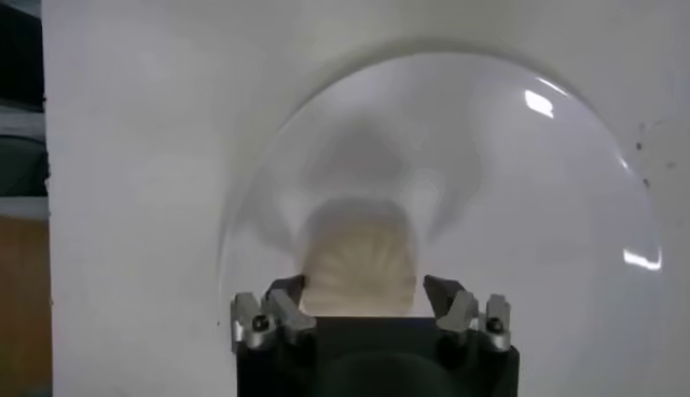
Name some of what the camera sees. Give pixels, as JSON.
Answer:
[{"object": "bun", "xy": [361, 254]}]

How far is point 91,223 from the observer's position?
0.248m

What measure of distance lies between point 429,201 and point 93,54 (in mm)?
261

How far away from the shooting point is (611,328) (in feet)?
0.871

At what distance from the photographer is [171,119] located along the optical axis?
25.0 centimetres

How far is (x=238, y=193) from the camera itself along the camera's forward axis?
0.255 metres

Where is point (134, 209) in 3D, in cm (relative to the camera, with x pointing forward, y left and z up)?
(25.0, 15.3, -0.7)

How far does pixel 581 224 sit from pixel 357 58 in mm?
208

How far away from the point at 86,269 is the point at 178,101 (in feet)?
0.444

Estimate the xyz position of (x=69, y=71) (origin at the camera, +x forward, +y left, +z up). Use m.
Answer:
(0.245, 0.195, 0.090)

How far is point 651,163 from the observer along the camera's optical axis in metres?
0.282

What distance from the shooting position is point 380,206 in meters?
0.262

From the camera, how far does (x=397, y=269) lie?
0.882 ft

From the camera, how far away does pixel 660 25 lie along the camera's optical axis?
27.9cm

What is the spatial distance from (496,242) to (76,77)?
12.84 inches
